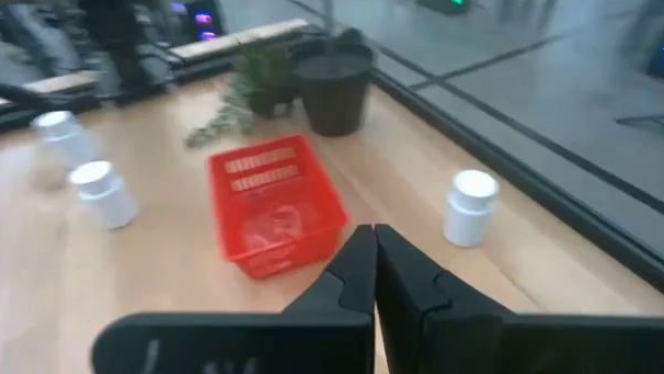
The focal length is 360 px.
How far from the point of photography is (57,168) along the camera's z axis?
0.491 metres

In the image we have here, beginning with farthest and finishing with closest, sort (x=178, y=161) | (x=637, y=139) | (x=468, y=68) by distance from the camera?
1. (x=468, y=68)
2. (x=637, y=139)
3. (x=178, y=161)

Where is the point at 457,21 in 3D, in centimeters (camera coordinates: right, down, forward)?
(110.6, -145.7, 310.1)

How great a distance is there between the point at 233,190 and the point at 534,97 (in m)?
2.243

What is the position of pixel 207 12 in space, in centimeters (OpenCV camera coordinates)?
(-84.6, -118.7, 241.1)

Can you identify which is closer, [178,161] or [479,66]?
[178,161]

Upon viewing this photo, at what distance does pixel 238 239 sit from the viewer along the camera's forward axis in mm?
357

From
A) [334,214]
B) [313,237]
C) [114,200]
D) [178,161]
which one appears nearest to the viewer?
[313,237]

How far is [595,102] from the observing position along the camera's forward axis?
204.4 centimetres

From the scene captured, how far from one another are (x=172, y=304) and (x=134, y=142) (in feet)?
0.995

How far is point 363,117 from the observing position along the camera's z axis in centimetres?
51.0

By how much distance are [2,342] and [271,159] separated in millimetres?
293

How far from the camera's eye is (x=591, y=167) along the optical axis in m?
1.666

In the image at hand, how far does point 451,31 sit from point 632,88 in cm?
137.0

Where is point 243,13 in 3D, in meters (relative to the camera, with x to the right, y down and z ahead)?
(-0.842, -1.654, 3.384)

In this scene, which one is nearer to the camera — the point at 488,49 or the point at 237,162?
the point at 237,162

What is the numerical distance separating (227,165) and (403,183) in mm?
207

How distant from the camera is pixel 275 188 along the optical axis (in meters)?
0.434

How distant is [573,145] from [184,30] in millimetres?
2447

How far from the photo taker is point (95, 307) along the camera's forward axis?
330mm

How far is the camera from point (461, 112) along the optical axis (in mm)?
2076

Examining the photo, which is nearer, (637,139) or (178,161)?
(178,161)

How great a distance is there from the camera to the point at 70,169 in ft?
1.606
